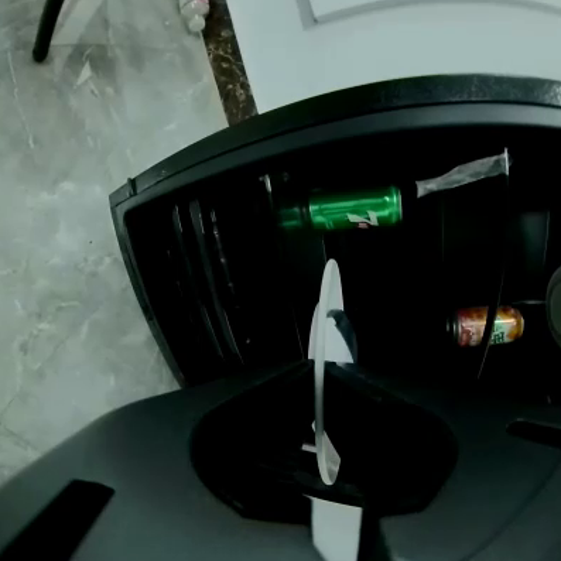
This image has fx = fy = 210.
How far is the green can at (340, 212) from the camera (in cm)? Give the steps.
Actual span: about 4.2 cm
Endpoints: (338, 193), (342, 228)
Span in pixels = sqrt((342 - 338)^2 + (228 - 193)^2) = 35 px
Depth = focal length * actual span / span in pixels = 210 * 4.2 / 35 = 25.2 cm
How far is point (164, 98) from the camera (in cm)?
30.1
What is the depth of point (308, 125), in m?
0.121
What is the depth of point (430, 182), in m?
0.154
